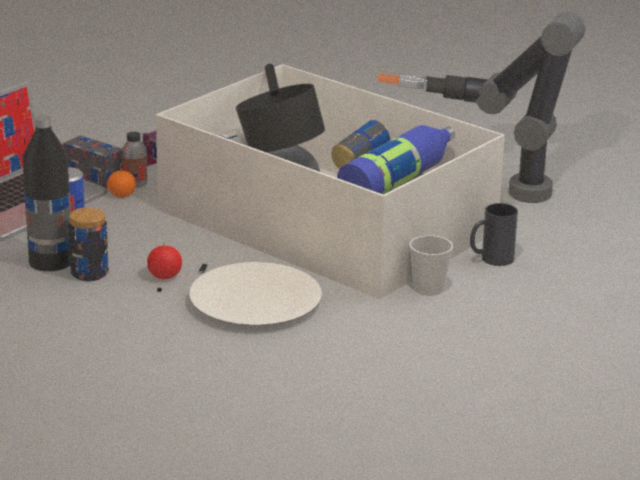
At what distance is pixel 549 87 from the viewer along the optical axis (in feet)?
11.99

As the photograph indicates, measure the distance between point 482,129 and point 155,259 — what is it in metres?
0.73

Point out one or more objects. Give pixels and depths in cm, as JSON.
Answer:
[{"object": "cup", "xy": [430, 263], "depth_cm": 333.4}, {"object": "box", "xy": [93, 159], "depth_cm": 378.5}]

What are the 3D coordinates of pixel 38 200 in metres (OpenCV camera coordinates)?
(-0.546, -0.077, 3.370)

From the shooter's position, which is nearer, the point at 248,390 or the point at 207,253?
the point at 248,390

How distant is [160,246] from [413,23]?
1.63 metres

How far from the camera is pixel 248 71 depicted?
4450mm

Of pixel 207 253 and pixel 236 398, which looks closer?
pixel 236 398

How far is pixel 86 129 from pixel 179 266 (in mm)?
806

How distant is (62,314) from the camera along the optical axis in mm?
3283

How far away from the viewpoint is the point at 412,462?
2.85 metres

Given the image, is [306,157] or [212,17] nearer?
[306,157]

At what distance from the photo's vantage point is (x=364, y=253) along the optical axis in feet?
10.97

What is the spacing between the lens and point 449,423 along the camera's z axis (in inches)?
116.67

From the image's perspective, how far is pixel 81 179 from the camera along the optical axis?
11.683ft

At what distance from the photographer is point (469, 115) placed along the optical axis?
4210 mm

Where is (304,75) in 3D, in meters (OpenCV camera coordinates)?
(-0.034, -0.364, 3.842)

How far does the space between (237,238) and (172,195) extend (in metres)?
0.19
